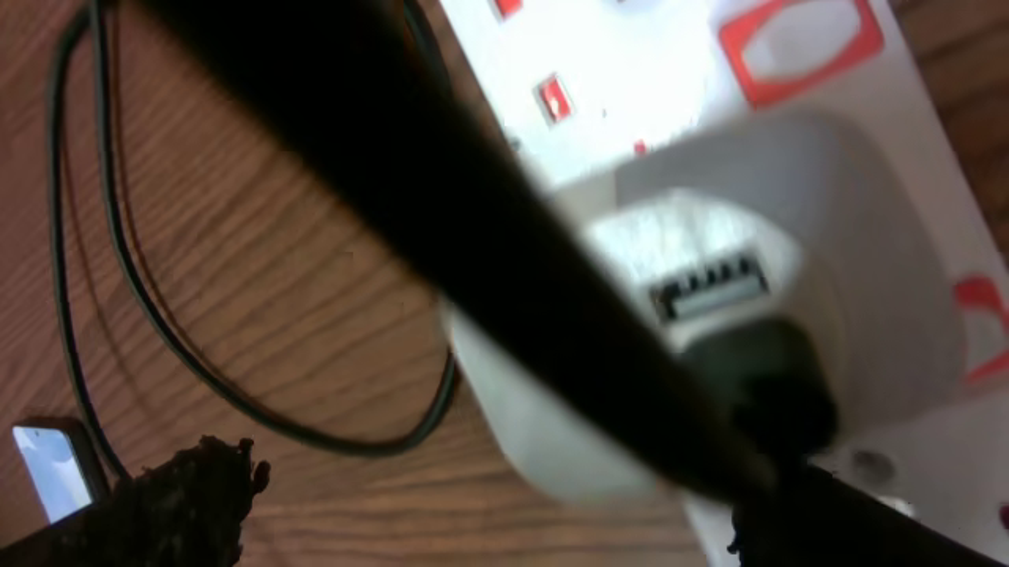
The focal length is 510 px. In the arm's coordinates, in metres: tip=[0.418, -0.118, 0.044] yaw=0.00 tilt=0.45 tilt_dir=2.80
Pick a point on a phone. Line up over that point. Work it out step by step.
Phone: pixel (51, 438)
Spot straight below the gripper: (577, 362)
Gap right in the picture ≈ -0.300 m
Gap up in the picture ≈ -0.108 m
Picture right, in the arm's axes = (cos(yaw), sin(yaw)) = (cos(0.00), sin(0.00)) = (1.000, 0.000)
Picture up, in the arm's axes = (-sin(yaw), cos(yaw)) = (0.000, 1.000)
Move = gap right × picture right + gap up × picture up = -0.300 × (1.000, 0.000) + (-0.108) × (0.000, 1.000) = (-0.300, -0.108) m
New position = tip + move = (0.418, -0.118) + (-0.300, -0.108) = (0.118, -0.226) m
Distance to move = √((-0.300)² + (-0.108)²) = 0.319 m
Lined up before the move (within 0.02 m)? 0.319 ≥ 0.02, so no
